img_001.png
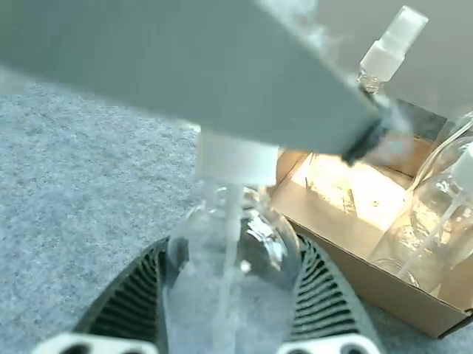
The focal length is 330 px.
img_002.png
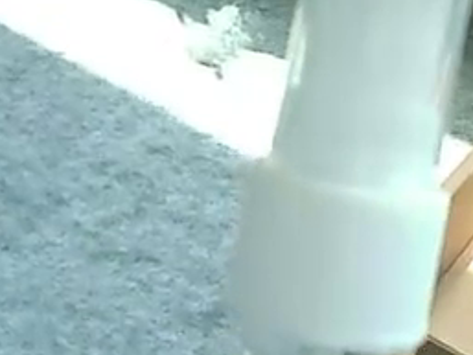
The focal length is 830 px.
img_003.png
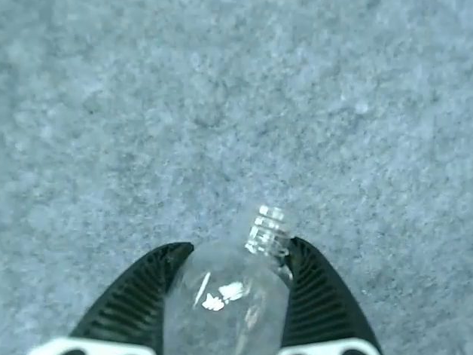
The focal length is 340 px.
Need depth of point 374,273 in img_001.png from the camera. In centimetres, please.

20.1 centimeters

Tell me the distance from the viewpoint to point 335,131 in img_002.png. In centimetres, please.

8.5 centimeters

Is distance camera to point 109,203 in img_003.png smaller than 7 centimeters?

No

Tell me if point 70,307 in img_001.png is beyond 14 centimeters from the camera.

Yes

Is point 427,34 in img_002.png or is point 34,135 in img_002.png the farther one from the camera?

Point 34,135 in img_002.png

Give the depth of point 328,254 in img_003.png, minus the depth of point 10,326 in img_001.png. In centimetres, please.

-5.9 centimeters

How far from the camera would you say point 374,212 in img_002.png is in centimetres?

8.4 centimeters

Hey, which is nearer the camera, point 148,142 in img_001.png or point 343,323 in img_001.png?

Point 343,323 in img_001.png

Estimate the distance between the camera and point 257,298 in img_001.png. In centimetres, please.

9.8 centimeters

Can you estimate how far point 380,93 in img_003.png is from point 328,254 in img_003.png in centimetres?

6.2 centimeters

